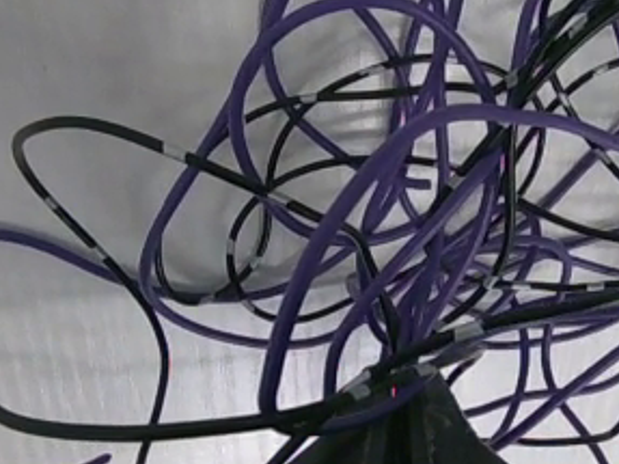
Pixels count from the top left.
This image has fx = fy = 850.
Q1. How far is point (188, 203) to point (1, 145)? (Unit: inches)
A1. 1.3 inches

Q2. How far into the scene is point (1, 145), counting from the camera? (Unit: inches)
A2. 5.8 inches

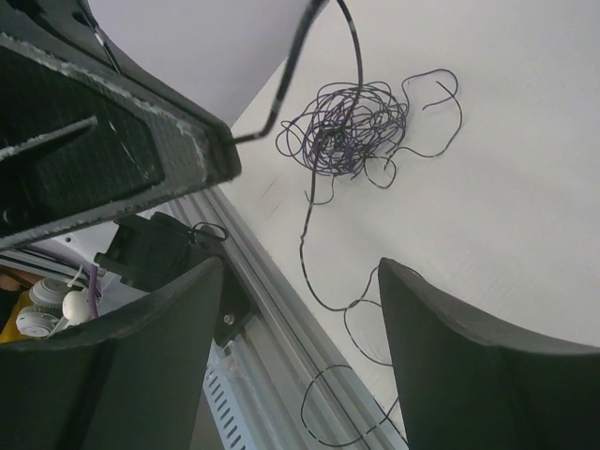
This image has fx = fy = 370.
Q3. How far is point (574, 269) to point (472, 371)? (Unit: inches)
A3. 9.8 inches

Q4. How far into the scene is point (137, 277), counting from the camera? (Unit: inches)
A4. 15.1 inches

